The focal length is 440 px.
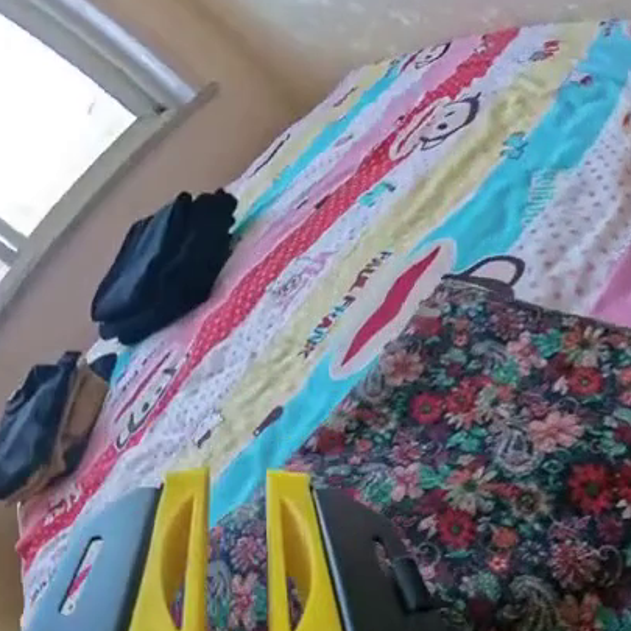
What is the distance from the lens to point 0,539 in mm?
1255

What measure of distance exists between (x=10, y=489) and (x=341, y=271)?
0.731m

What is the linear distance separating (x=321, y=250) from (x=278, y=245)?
150 mm

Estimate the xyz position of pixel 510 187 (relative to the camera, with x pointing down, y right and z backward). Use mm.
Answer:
(-169, 235, -528)

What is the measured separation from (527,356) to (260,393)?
0.302 metres

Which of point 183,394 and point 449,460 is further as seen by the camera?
point 183,394

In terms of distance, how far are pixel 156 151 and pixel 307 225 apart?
1044 mm

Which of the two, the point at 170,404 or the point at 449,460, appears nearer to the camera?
the point at 449,460

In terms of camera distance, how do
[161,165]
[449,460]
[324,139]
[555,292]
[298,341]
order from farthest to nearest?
[161,165]
[324,139]
[298,341]
[555,292]
[449,460]

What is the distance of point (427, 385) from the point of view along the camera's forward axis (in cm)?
32.6

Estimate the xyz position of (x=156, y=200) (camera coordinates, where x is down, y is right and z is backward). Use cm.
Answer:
(-44.8, -55.0, -156.6)

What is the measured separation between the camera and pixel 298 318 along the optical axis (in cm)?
56.9

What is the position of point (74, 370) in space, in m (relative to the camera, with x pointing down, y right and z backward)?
(0.085, -0.491, -0.813)

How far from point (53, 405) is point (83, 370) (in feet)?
0.407

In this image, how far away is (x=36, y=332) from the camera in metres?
1.374

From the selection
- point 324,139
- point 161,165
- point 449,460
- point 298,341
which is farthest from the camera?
point 161,165

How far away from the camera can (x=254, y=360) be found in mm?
565

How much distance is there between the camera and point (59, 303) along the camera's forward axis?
4.644ft

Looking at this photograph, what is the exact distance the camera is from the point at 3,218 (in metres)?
1.443

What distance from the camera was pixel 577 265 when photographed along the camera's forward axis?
0.385 m

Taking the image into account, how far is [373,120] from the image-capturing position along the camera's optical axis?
3.287 ft

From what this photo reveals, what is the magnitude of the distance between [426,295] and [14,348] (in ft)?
4.776
